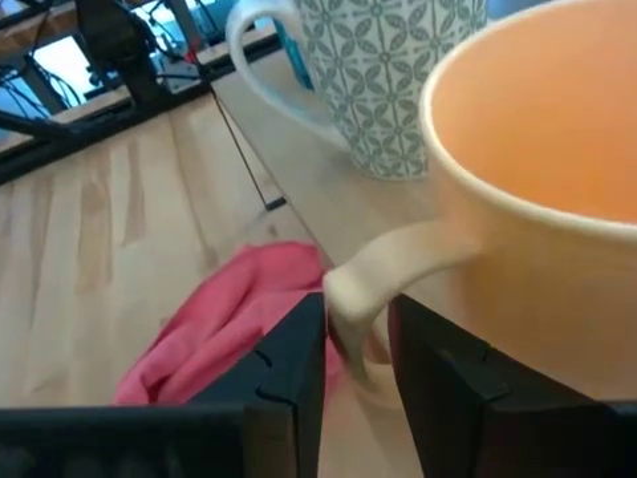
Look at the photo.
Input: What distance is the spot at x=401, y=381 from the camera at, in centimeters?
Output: 9.6 centimetres.
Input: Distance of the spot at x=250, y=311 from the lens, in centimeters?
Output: 33.2 centimetres.
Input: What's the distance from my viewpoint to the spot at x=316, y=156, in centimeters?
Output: 25.4 centimetres.
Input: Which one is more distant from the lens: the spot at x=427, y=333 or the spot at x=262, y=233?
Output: The spot at x=262, y=233.
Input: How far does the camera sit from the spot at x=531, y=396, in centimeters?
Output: 6.2 centimetres.
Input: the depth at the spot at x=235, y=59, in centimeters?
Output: 17.7 centimetres.
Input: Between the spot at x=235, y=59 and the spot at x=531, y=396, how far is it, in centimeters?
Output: 16.3 centimetres.
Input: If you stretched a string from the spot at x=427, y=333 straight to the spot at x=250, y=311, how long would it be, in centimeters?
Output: 26.2 centimetres.
